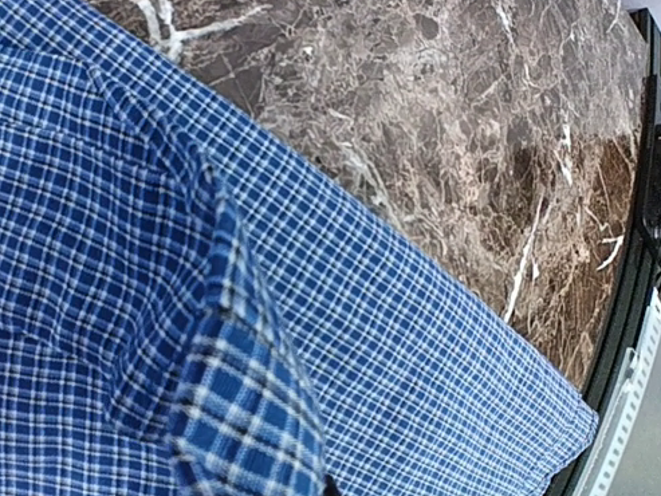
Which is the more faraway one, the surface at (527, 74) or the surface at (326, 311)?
surface at (527, 74)
